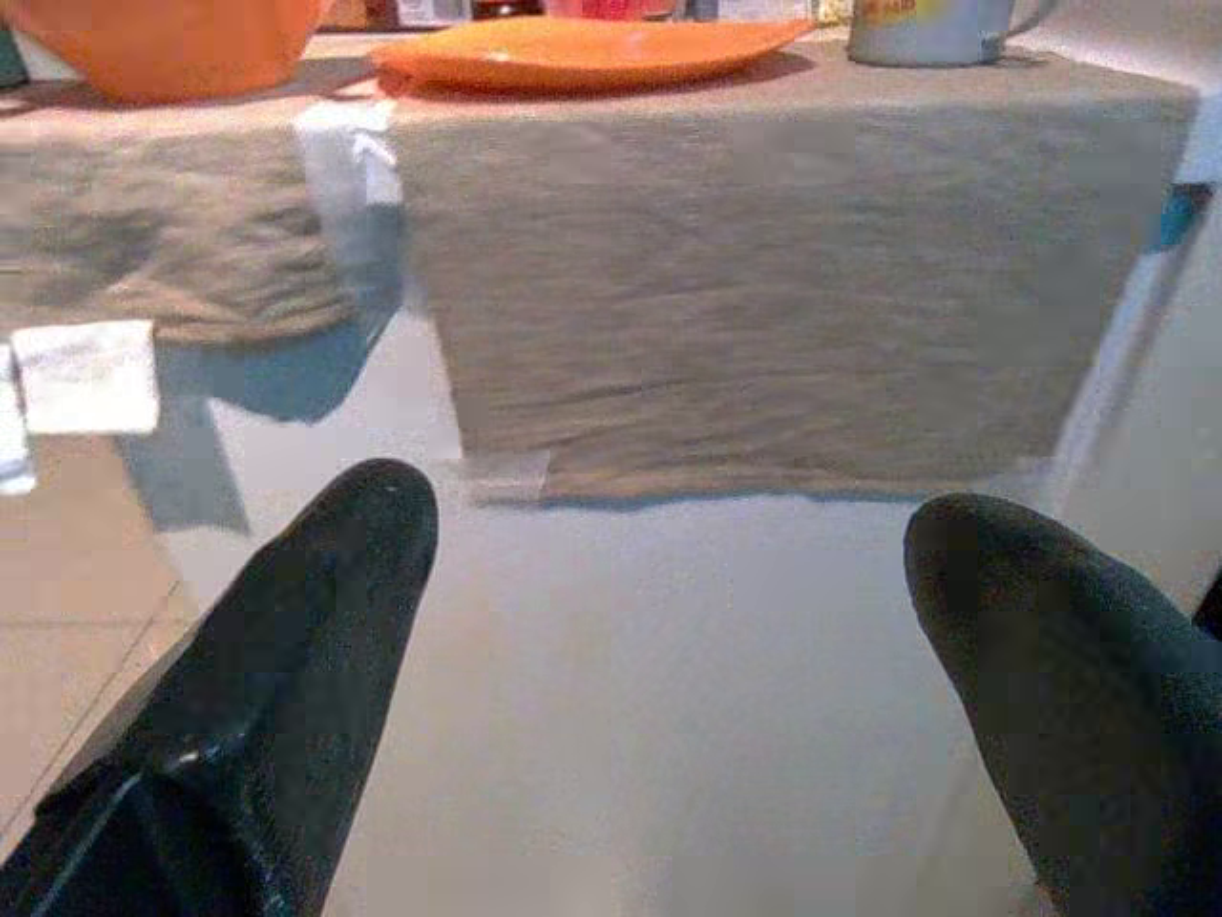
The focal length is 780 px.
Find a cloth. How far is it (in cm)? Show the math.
Location: (816, 272)
Endpoints: (421, 276), (1132, 262)
Apparent size = √((1132 - 421)² + (276 - 262)²) = 711 px
Real size ≈ 31.1 cm
Distance from the camera = focal length · real size / apparent size = 780 · 31.1 / 711 = 34.1 cm
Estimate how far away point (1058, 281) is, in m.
0.343
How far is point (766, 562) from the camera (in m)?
0.458
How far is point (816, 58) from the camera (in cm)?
38.2
